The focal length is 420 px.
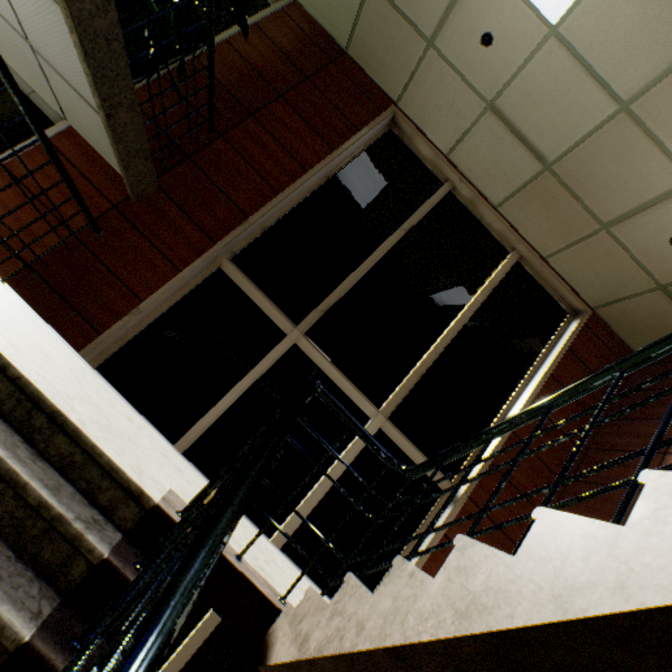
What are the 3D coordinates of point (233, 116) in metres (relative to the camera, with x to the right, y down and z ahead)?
(-1.24, -2.68, 5.02)

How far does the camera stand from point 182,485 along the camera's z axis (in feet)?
8.98

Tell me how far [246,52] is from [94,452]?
17.7 feet

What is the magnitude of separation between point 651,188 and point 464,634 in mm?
4919

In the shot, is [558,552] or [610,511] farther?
[610,511]

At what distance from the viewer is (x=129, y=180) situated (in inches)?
161

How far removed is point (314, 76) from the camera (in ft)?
17.9

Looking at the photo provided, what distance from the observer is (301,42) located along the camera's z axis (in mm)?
5526

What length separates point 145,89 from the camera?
15.7 ft

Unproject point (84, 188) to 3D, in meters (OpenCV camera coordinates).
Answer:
(-2.65, -1.56, 4.38)

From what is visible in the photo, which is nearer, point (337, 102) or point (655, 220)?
point (655, 220)

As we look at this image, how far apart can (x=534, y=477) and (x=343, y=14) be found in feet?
20.8

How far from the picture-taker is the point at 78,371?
10.2 feet

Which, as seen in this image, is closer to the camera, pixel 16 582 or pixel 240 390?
pixel 16 582

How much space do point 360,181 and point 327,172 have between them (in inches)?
18.1

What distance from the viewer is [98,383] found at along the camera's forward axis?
345cm

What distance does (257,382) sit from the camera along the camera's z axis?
4.63 m

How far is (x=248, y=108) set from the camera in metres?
5.10

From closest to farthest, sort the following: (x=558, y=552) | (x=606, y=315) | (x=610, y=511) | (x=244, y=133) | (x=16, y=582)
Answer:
(x=558, y=552) < (x=16, y=582) < (x=610, y=511) < (x=244, y=133) < (x=606, y=315)

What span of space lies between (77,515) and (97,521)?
0.39ft

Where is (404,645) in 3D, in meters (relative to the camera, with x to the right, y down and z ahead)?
(0.21, 0.95, 1.30)

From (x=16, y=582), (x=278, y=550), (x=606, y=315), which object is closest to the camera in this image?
(x=16, y=582)

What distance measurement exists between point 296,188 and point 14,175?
9.50 ft
